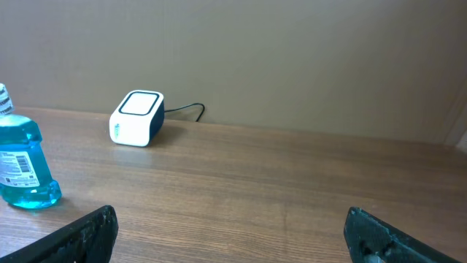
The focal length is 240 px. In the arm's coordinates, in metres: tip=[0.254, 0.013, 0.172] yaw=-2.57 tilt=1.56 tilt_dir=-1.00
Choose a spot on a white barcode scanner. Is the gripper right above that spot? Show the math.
White barcode scanner: at (136, 117)
Spot straight below the gripper: below the picture
Error right in the picture ≈ -0.190 m
Error up in the picture ≈ 0.386 m
Picture right, in the arm's axes = (cos(yaw), sin(yaw)) = (cos(-2.57), sin(-2.57)) = (-0.841, -0.541)
Picture up, in the arm's axes = (-sin(yaw), cos(yaw)) = (0.541, -0.841)
Move = error right * picture right + error up * picture up = -0.190 * (-0.841, -0.541) + 0.386 * (0.541, -0.841) = (0.369, -0.222) m
New position = tip + move = (0.254, 0.013) + (0.369, -0.222) = (0.623, -0.209) m
Length of the move = sqrt(0.369^2 + (-0.222)^2) = 0.431 m
Lined up (within 0.02 m)? 0.431 >= 0.02, so no
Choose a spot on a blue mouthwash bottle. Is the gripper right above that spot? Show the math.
Blue mouthwash bottle: at (30, 189)
Spot straight below the gripper: below the picture
Error right in the picture ≈ -0.265 m
Error up in the picture ≈ 0.182 m
Picture right, in the arm's axes = (cos(yaw), sin(yaw)) = (cos(-2.57), sin(-2.57)) = (-0.841, -0.541)
Picture up, in the arm's axes = (-sin(yaw), cos(yaw)) = (0.541, -0.841)
Move = error right * picture right + error up * picture up = -0.265 * (-0.841, -0.541) + 0.182 * (0.541, -0.841) = (0.321, -0.010) m
New position = tip + move = (0.254, 0.013) + (0.321, -0.010) = (0.575, 0.003) m
Length of the move = sqrt(0.321^2 + (-0.010)^2) = 0.321 m
Lined up (within 0.02 m)? 0.321 >= 0.02, so no
